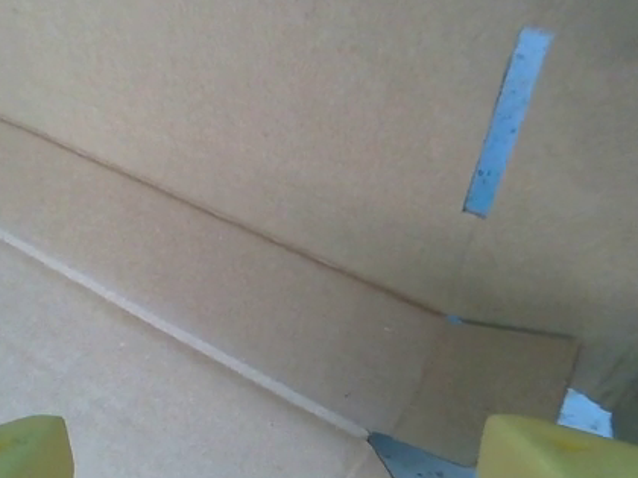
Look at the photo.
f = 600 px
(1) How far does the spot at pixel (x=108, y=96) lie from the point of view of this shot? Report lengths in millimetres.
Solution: 226
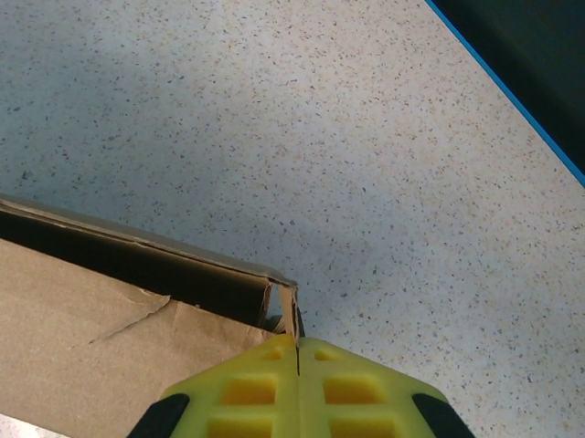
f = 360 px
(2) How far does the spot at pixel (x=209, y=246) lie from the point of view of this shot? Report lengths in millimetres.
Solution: 286
